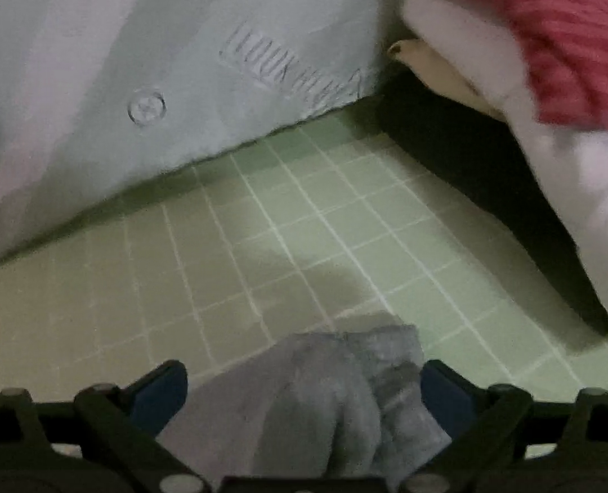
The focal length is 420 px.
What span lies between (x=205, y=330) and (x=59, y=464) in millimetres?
209

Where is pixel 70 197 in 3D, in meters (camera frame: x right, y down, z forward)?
(-0.205, -0.044, 0.328)

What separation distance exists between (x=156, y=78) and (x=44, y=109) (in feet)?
0.30

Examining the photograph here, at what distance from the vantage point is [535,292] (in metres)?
0.25

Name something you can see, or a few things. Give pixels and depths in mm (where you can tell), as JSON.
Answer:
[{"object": "pale green grid-lined mat", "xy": [299, 232], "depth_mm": 313}, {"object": "light blue printed sheet", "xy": [74, 13], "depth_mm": 223}, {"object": "grey knit sweater", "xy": [327, 395]}]

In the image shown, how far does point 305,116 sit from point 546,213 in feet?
0.72

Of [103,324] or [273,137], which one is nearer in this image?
[103,324]

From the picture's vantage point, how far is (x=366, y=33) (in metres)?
0.32

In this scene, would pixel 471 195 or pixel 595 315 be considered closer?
pixel 595 315

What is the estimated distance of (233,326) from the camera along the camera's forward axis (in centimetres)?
26.1

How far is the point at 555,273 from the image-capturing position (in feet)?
0.83

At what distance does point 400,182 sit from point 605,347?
8.15 inches

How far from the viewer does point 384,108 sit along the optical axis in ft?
1.28

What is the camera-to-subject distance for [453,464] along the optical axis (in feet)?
0.19

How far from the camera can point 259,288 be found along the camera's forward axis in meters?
0.28

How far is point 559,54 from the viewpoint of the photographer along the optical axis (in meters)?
0.16

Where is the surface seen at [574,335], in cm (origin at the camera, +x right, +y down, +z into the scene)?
(17.6, 5.6, 22.8)

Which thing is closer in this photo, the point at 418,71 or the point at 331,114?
the point at 418,71
